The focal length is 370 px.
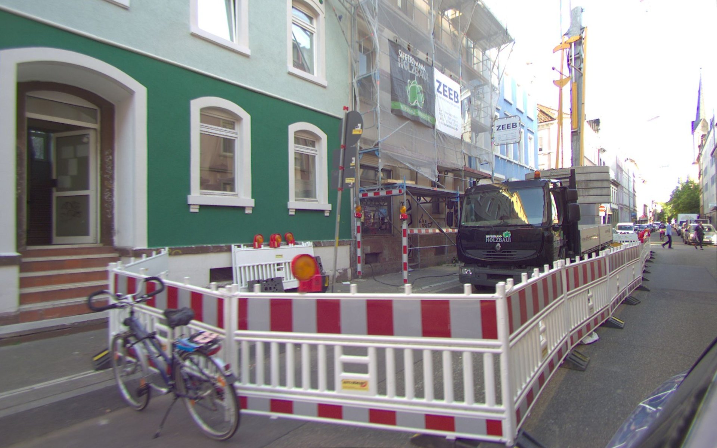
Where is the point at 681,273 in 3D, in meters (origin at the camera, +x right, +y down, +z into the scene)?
(9.77, 1.56, 11.05)

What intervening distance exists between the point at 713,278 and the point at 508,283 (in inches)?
268

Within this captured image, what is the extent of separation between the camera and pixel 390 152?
10.0 meters

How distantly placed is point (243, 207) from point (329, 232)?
2.65 meters

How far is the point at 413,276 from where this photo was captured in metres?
10.8

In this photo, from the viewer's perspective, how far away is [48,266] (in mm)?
5857

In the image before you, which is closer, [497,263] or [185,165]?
[185,165]

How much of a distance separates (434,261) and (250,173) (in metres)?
8.18

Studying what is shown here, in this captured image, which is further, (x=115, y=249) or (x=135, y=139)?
(x=115, y=249)

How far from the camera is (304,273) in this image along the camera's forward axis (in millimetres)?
8681

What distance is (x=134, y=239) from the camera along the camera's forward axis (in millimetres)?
6289

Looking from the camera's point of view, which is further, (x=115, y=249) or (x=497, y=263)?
(x=497, y=263)

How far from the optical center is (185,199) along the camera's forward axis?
691cm

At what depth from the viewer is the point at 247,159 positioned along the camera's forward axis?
7911 millimetres

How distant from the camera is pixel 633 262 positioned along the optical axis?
7632 mm

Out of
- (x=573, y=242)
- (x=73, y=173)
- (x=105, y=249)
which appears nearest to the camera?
(x=105, y=249)

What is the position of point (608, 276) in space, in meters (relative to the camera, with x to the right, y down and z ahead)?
(3.84, 0.82, 5.60)

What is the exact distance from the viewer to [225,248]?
736cm

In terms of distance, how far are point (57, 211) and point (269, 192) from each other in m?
4.32

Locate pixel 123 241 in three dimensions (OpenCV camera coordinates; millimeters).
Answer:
(-4124, 378, 6653)

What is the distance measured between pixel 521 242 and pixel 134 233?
7.37m

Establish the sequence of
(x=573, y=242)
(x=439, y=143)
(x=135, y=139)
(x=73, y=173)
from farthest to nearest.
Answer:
(x=439, y=143), (x=573, y=242), (x=73, y=173), (x=135, y=139)

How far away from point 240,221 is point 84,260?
271cm
